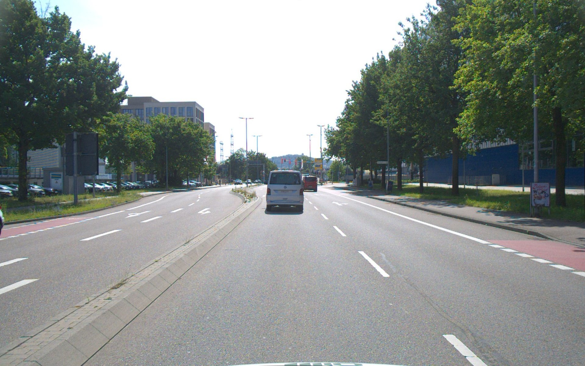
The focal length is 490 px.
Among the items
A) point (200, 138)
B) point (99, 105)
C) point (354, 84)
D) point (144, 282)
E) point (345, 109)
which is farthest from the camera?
point (200, 138)

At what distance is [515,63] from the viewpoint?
59.1 feet

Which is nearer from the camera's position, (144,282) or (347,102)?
(144,282)

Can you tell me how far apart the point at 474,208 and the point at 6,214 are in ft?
65.3

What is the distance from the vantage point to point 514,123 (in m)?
28.9

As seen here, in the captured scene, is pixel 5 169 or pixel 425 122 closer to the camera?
pixel 425 122

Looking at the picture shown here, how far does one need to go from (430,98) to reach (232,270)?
30682 mm

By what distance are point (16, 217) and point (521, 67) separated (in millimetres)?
18670

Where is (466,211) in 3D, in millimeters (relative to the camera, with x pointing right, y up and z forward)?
(7736, -1377, 22489)

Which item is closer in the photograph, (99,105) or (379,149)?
(99,105)

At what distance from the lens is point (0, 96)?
98.9 ft

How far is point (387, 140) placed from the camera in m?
49.1

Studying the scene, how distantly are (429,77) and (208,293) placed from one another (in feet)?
111

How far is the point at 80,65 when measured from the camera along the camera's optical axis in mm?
34982

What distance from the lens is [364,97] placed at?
5704cm

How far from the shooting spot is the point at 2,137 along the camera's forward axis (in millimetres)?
34797

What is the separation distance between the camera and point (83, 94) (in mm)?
34058

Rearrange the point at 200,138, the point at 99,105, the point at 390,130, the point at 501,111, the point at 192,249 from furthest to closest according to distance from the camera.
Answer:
1. the point at 200,138
2. the point at 390,130
3. the point at 99,105
4. the point at 501,111
5. the point at 192,249

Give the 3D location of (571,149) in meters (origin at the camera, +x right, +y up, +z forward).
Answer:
(16.05, 1.69, 28.83)

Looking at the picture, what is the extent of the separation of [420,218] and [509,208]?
478cm

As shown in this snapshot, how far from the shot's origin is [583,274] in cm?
829

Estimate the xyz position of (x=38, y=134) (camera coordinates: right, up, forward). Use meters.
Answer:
(-18.50, 3.14, 35.20)

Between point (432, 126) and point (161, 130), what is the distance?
152 feet
